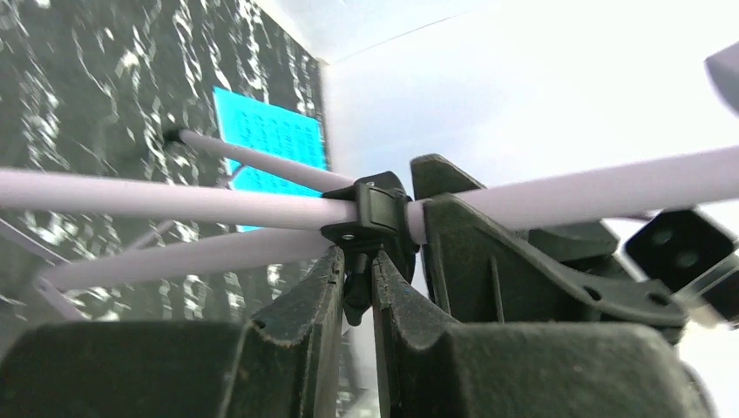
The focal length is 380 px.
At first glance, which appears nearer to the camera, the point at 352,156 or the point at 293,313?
the point at 293,313

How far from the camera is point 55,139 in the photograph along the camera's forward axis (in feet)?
0.95

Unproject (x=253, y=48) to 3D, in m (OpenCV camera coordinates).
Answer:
(-0.170, -0.256, 0.583)

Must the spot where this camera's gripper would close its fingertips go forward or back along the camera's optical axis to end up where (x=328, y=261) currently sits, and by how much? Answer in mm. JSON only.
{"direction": "back", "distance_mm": 21}

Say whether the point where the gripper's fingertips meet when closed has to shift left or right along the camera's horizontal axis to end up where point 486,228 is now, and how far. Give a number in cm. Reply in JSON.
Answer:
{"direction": "right", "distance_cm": 4.8}

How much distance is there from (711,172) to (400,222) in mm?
106

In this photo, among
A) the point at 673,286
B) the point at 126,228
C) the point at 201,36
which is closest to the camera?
the point at 673,286

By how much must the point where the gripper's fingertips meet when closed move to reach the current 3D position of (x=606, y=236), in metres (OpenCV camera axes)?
(0.128, -0.005, 0.043)

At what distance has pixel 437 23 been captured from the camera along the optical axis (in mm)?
787

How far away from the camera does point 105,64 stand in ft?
1.11

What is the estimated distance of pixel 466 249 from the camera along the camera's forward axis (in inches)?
5.63

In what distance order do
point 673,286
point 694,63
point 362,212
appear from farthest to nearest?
point 694,63
point 673,286
point 362,212

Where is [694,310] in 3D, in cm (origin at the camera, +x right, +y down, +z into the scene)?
(16.2, 4.8, 18.2)

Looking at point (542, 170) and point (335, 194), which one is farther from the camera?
point (542, 170)

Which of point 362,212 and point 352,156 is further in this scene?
point 352,156

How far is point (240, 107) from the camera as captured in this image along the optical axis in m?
0.53

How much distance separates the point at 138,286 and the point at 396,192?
0.29 m

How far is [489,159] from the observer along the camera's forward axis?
28.96 inches

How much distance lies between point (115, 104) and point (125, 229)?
0.12m

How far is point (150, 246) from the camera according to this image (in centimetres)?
35.7

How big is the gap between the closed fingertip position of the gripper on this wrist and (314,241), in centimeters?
1.9

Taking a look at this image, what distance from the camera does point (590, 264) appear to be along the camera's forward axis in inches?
7.63

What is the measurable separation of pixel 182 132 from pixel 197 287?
6.62 inches

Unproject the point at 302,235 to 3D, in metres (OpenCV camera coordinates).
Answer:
(-0.024, 0.009, 0.155)

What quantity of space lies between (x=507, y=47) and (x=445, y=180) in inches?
27.66

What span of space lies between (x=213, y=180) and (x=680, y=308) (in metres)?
0.43

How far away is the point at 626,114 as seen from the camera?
26.13 inches
